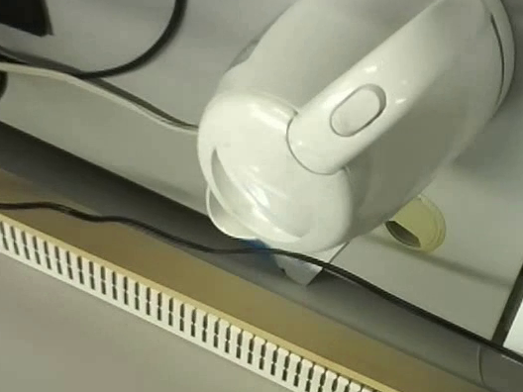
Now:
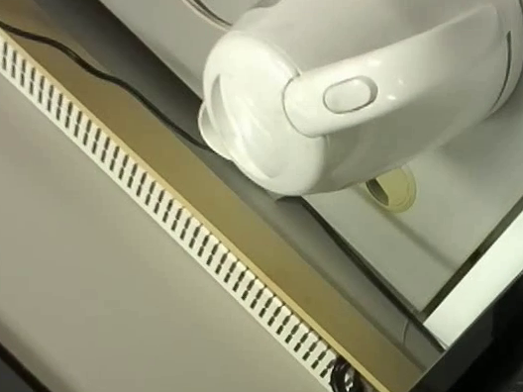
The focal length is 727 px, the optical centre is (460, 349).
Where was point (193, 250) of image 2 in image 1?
[241, 359]
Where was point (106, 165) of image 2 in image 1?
[130, 306]
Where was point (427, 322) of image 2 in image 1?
[506, 344]
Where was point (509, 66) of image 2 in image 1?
[502, 50]
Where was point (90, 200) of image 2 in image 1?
[126, 344]
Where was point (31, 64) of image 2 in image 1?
[29, 233]
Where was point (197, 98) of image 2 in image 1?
[199, 213]
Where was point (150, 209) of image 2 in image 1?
[186, 333]
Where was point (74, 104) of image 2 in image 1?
[82, 256]
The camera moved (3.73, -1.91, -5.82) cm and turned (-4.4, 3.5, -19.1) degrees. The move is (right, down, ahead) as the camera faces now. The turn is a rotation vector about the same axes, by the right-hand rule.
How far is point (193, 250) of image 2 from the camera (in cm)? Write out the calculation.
Match in image 1: (241, 359)
Lens distortion: small
Without the rotation = (241, 359) rotated by (4.4, -3.5, 19.1) degrees = (209, 222)
Parallax in y = 222 - 250 = -28 px
Pixels from centre = 222 - 349 = -127 px
Depth = (focal length * move down - pixels from centre * move ahead) / parallax = (727 * (-1.91) - (-127) * (-5.82)) / (-28) = (-1388.57 - 739.14) / (-28) = -2127.71 / (-28) = 76.0 cm
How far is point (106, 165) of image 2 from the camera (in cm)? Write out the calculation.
Match in image 1: (130, 306)
Lens distortion: small
Without the rotation = (130, 306) rotated by (4.4, -3.5, 19.1) degrees = (114, 130)
Parallax in y = 130 - 165 = -35 px
Pixels from centre = 130 - 349 = -219 px
Depth = (focal length * move down - pixels from centre * move ahead) / parallax = (727 * (-1.91) - (-219) * (-5.82)) / (-35) = (-1388.57 - 1274.58) / (-35) = -2663.15 / (-35) = 76.1 cm
